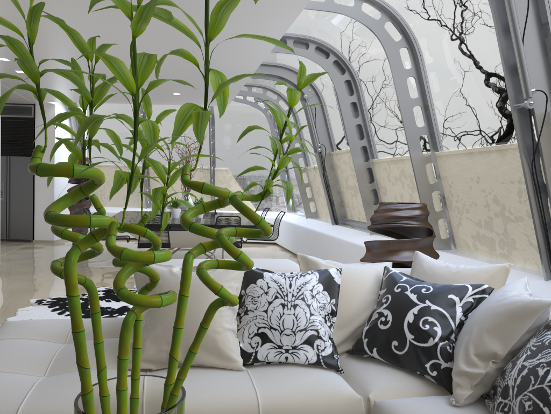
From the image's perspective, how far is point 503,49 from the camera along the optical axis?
327 centimetres

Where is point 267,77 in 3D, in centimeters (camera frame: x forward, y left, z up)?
(758, 12, 206)

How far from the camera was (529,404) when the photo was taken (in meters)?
1.57

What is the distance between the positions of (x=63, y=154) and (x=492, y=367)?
10.3 metres

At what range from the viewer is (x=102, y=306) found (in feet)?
16.6

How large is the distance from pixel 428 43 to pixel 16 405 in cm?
433

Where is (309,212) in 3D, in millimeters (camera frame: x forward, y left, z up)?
(9452, -677, -112)

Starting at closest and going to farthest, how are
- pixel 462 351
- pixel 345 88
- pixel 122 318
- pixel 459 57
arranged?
1. pixel 462 351
2. pixel 122 318
3. pixel 459 57
4. pixel 345 88

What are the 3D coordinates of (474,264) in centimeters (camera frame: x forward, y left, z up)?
(419, -175, -51)

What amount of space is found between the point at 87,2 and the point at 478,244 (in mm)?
4203

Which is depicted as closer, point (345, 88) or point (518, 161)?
point (518, 161)

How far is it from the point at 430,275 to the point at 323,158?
5.24 meters

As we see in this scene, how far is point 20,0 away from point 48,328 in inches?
120

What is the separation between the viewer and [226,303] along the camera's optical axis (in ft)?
2.71

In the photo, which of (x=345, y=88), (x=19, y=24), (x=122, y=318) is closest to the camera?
(x=122, y=318)

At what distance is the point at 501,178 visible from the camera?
13.1ft

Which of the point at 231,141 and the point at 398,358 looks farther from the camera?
the point at 231,141

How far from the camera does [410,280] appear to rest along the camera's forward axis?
247cm

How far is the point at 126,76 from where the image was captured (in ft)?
2.18

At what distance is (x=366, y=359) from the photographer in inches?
94.3

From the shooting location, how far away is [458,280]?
8.33 ft

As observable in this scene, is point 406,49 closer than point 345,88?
Yes

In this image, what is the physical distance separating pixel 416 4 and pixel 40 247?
27.1 feet
